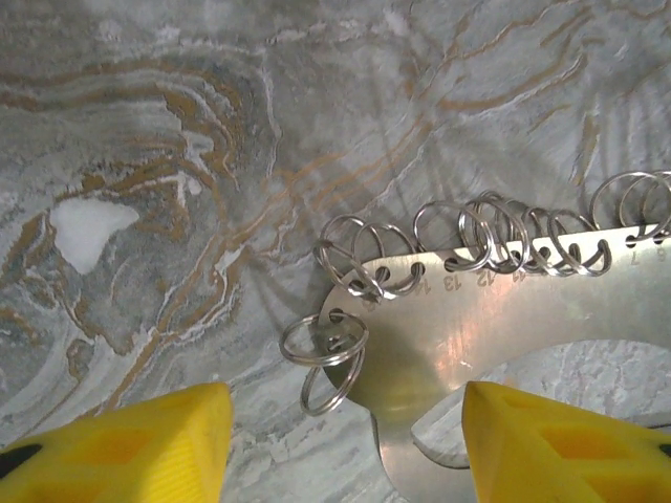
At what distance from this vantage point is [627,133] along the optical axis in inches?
5.21

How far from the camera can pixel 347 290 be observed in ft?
0.384

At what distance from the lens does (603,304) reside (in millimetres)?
129

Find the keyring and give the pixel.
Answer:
[489, 246]

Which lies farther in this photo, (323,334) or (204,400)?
(323,334)

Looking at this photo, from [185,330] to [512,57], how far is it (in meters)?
0.127

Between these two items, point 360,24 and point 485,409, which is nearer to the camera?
point 485,409

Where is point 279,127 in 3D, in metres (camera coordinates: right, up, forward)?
(-0.017, 0.035, 0.116)

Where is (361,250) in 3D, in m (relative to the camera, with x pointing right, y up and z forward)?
(0.006, 0.000, 0.119)

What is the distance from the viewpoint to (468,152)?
0.124 m

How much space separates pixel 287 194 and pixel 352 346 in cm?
4.6

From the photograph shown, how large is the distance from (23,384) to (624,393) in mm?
174

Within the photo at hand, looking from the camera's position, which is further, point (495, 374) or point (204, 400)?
point (495, 374)

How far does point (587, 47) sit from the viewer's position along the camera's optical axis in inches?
5.16

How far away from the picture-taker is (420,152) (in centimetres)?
12.2

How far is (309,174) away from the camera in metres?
0.117

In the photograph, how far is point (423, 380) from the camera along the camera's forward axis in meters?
0.119

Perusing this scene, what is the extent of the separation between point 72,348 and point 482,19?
0.151 metres
